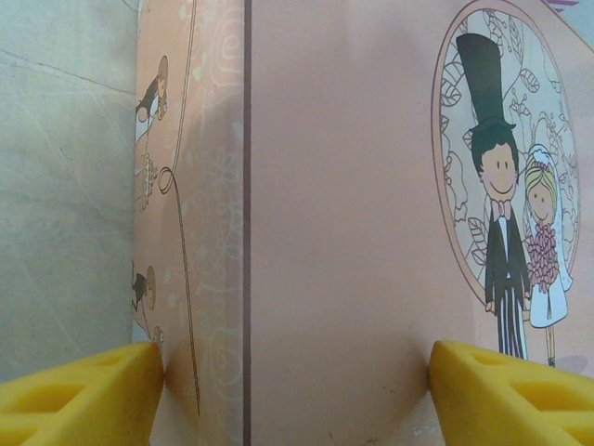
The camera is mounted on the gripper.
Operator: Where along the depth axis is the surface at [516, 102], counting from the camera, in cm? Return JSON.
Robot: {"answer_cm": 12.9}
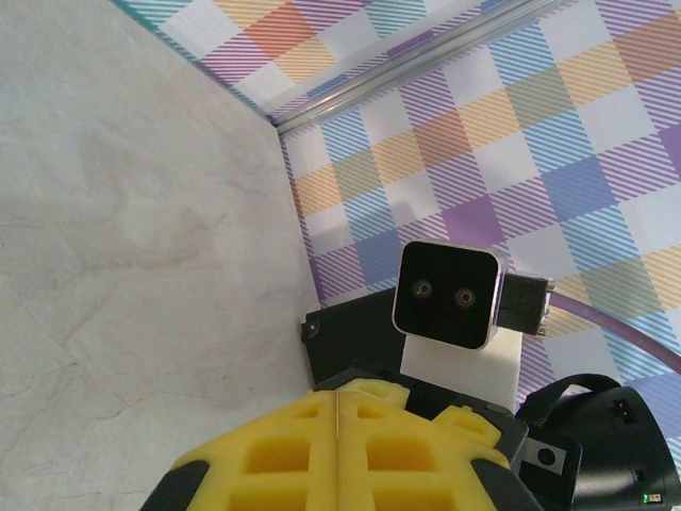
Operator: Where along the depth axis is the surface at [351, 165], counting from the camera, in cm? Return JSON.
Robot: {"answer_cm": 84.8}
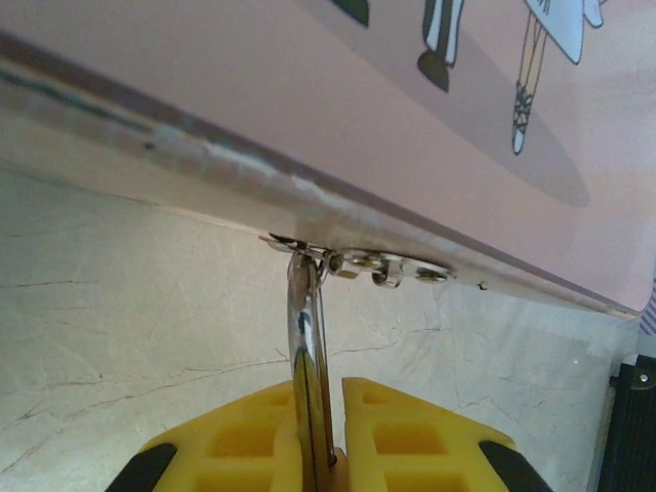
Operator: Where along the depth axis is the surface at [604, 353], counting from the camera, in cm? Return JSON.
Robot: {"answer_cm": 42.2}
